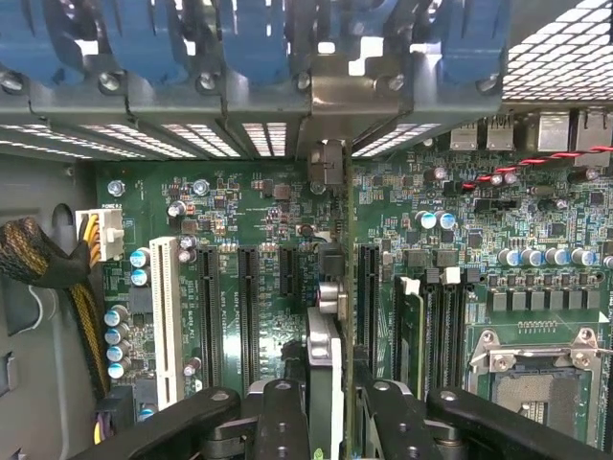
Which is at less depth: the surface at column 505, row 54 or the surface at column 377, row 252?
I'd say the surface at column 505, row 54.

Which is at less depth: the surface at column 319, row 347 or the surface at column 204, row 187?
I'd say the surface at column 319, row 347.

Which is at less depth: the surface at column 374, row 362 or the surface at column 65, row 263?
I'd say the surface at column 65, row 263.

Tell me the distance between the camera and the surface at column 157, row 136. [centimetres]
Estimated at 11.4 centimeters.

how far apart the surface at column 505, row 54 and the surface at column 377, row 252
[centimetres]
About 12.1 centimeters, straight-line.

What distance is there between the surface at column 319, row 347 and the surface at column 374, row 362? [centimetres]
The distance is about 8.0 centimeters.

